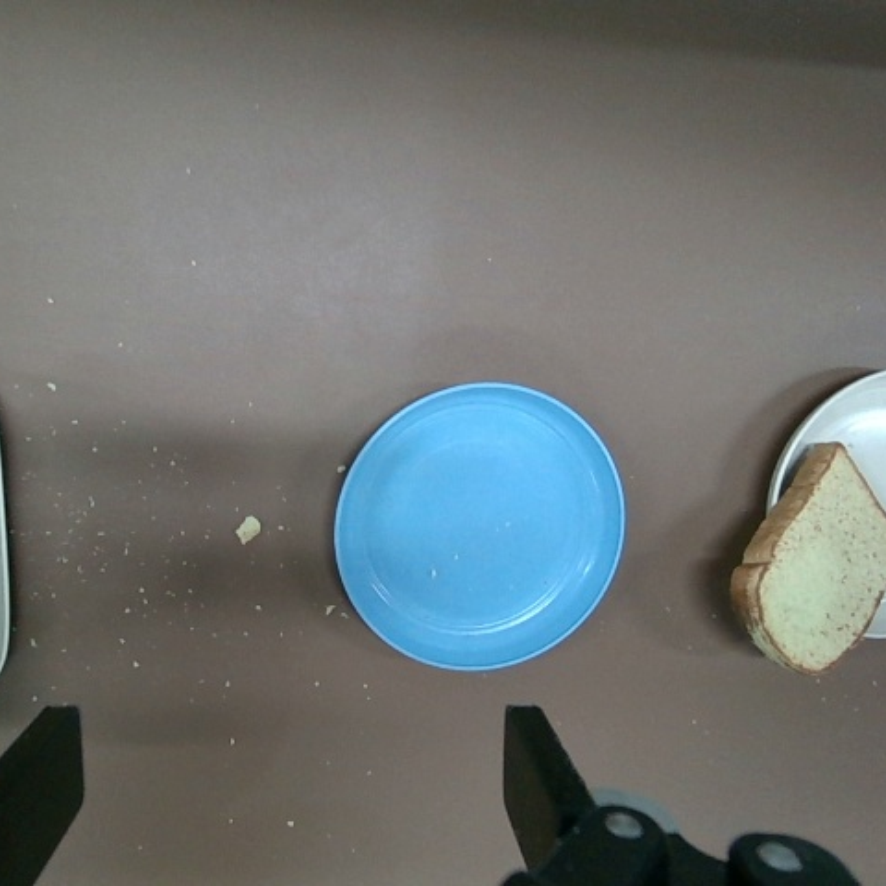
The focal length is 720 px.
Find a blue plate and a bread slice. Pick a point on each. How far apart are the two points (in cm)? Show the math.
Blue plate: pixel (478, 525), depth ≈ 49.3 cm
Bread slice: pixel (824, 558), depth ≈ 48.5 cm
Difference in the image plane ≈ 23.7 cm
Depth difference = 49.3 − 48.5 = 0.8 cm
Distance = √(difference in the image plane² + depth difference²) = √(23.7² + 0.8²) = 23.7 cm
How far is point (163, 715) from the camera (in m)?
0.50
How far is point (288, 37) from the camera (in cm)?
44.0
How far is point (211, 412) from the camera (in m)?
0.47
